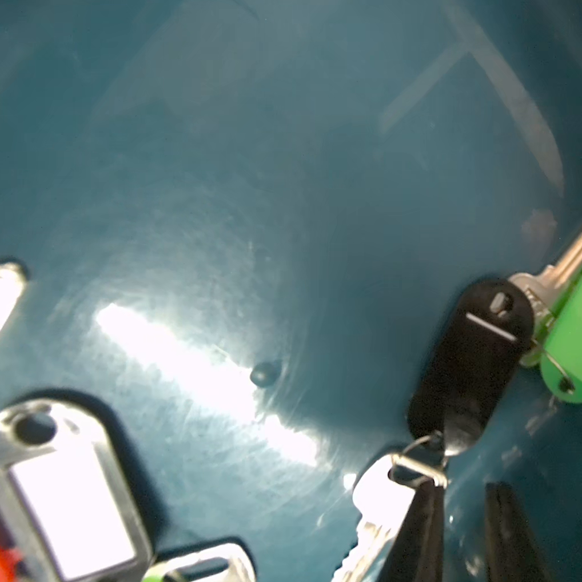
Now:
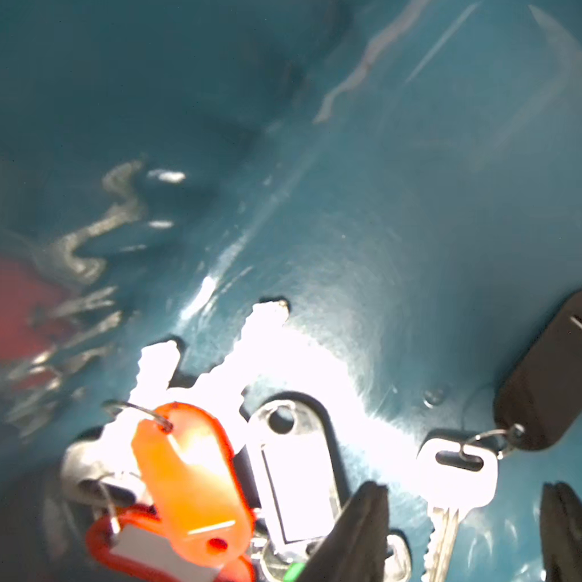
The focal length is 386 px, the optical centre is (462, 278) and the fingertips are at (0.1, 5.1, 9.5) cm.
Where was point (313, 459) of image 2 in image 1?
[91, 473]
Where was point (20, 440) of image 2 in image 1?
out of view
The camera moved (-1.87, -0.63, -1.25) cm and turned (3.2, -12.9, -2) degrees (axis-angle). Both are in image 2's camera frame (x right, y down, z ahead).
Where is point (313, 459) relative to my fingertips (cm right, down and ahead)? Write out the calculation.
Same point in image 1: (91, 473)
Lens distortion: small
Without the rotation = (91, 473) rotated by (-3.2, 12.9, 2) degrees = (218, 456)
Shift in x = 218 - 313 = -95 px
Pixels from centre = 218 - 462 = -244 px
Depth = (focal length * move right - pixels from centre * move ahead) / shift = (386 * (-1.87) - (-244) * (-1.25)) / (-95) = (-721.82 - 305) / (-95) = -1026.82 / (-95) = 10.8 cm
Right of the camera: about -4.2 cm
Down from the camera: about 4.7 cm
Offset = (right, down, depth) - fingertips = (-4.2, 4.7, 10.8) - (0.1, 5.1, 9.5) = (-4.3, -0.4, 1.3) cm
Between the fingers? maybe
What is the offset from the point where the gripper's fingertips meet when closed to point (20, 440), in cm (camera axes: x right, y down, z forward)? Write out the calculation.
Same point in image 1: out of view, so can't triangulate
Estimated depth: about 9.3 cm
Right of the camera: about -10.6 cm
Down from the camera: about 3.6 cm
Offset = (right, down, depth) - fingertips = (-10.6, 3.6, 9.3) - (0.1, 5.1, 9.5) = (-10.7, -1.5, -0.2) cm
Between the fingers? no
